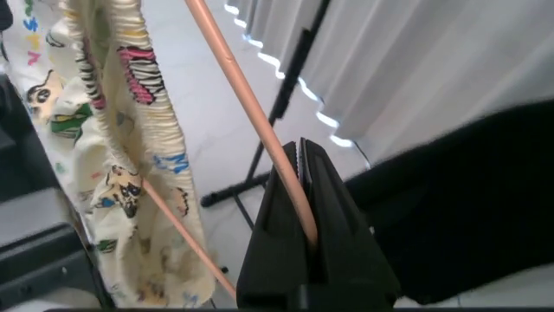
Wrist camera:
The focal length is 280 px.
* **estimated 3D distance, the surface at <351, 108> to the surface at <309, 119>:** 0.26 meters
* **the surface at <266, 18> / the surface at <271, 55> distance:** 0.22 meters
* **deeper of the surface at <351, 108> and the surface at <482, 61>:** the surface at <351, 108>
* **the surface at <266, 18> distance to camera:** 1.69 meters
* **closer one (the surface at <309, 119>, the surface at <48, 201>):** the surface at <48, 201>
